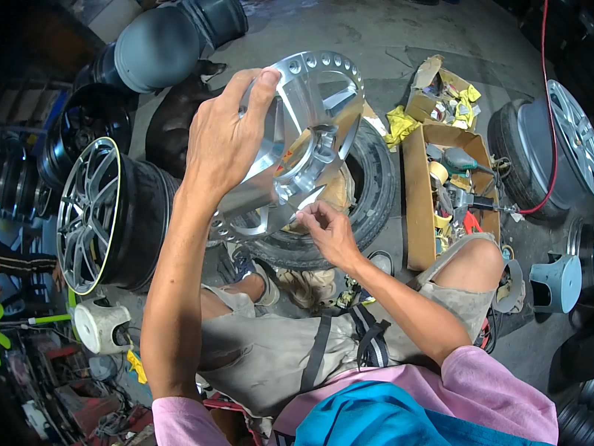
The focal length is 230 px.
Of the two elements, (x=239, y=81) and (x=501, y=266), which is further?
(x=501, y=266)

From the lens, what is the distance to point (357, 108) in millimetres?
390

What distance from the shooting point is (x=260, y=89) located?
0.173 metres

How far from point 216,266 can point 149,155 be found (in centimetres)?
62.0

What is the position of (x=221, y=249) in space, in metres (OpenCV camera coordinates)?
(-0.272, 0.093, 0.790)

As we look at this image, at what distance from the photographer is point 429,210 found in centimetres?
57.5

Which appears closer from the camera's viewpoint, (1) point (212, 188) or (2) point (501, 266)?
(1) point (212, 188)

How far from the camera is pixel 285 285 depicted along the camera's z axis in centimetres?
71.6

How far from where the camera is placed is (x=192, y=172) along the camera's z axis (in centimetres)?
19.4

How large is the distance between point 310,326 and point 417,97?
0.773 m

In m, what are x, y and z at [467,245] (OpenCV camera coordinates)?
(0.309, 0.037, 0.329)

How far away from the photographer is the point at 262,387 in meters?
0.290

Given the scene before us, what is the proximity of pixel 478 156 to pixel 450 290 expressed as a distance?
59.3 cm

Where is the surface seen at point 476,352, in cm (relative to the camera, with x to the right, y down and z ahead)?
(25.0, 18.1, 20.7)

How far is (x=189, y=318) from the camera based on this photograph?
213mm

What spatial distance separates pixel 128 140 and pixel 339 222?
1.295 meters

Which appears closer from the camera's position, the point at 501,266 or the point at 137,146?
the point at 501,266

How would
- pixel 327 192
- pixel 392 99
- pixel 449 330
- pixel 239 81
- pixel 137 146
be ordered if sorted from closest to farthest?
pixel 239 81 → pixel 449 330 → pixel 327 192 → pixel 392 99 → pixel 137 146

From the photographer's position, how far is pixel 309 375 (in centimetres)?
32.8

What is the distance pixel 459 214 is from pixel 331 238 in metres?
0.528

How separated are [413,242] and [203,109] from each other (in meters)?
0.652

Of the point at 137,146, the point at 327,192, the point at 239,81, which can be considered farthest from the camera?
the point at 137,146

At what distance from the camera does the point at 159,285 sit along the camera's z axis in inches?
7.52
